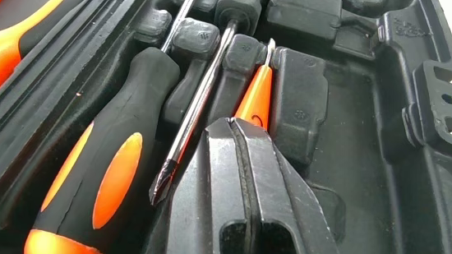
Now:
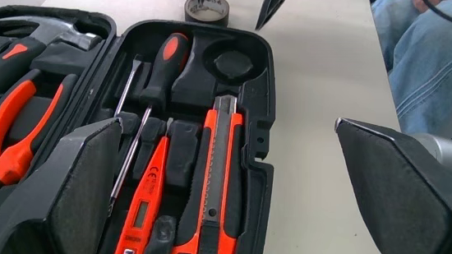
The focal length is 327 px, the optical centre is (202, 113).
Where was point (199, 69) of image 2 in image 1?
out of view
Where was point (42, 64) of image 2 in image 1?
out of view
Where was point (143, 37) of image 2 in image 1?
out of view
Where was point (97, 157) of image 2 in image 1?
on the gripper
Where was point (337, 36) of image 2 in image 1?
out of view
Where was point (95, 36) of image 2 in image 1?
out of view
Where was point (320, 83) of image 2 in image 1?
out of view
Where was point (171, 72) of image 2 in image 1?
out of view
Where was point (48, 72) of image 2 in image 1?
out of view
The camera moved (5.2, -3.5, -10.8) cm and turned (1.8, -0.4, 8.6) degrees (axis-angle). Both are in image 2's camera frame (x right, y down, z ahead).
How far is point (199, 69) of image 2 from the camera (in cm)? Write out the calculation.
Same point in image 1: out of view, so can't triangulate
Depth ≈ 28.0 cm
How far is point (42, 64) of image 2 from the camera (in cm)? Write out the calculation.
Same point in image 1: out of view, so can't triangulate
Depth ≈ 28.0 cm
